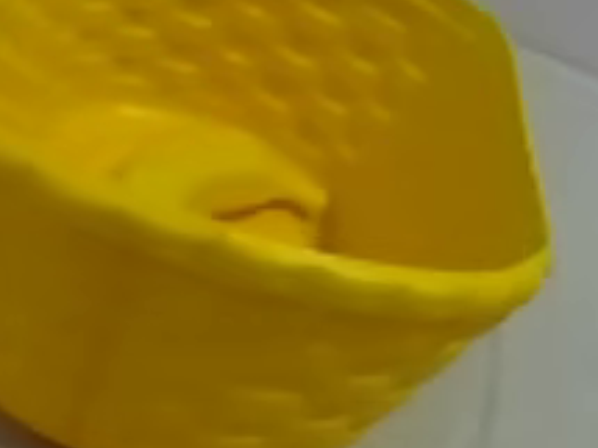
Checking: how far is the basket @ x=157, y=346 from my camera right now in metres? 0.282 metres
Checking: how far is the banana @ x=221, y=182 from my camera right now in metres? 0.472 metres
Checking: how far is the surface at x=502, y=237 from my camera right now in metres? 0.333 metres
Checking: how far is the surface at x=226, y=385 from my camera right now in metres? 0.292 metres
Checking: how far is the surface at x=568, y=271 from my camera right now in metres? 0.543 metres
